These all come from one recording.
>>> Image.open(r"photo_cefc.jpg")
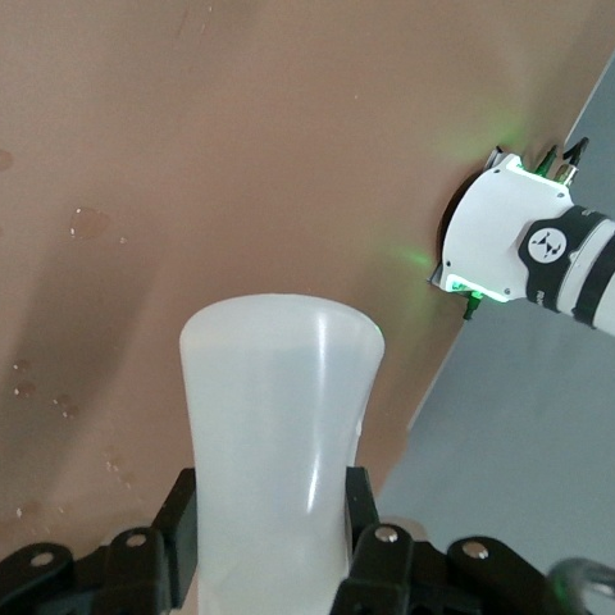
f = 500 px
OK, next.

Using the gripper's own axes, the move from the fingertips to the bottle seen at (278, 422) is 0 centimeters right, 3 centimeters up and 3 centimeters back.
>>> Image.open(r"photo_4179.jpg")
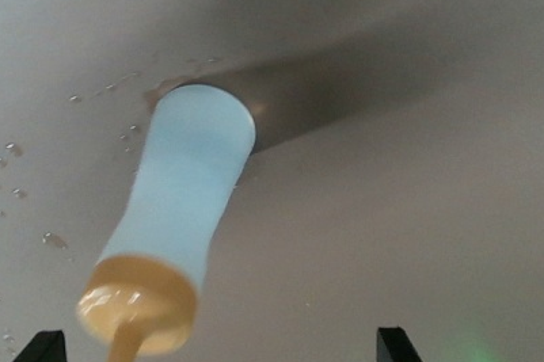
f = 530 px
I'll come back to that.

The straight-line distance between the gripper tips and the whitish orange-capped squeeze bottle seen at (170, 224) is 10 centimeters.
